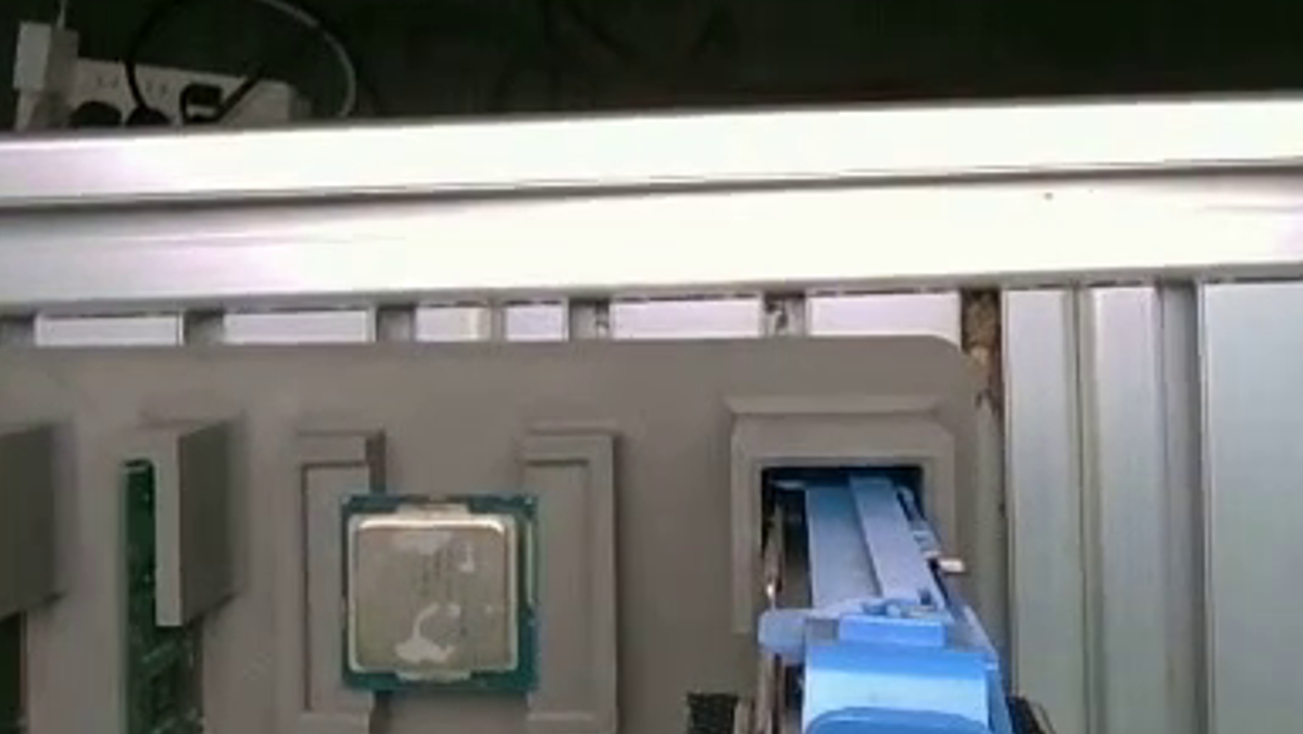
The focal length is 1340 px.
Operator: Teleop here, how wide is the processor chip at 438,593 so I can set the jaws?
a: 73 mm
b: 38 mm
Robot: b
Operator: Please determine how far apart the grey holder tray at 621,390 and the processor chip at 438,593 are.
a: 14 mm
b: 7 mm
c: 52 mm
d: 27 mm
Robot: c
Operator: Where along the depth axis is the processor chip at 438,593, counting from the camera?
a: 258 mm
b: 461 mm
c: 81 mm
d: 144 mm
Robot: a
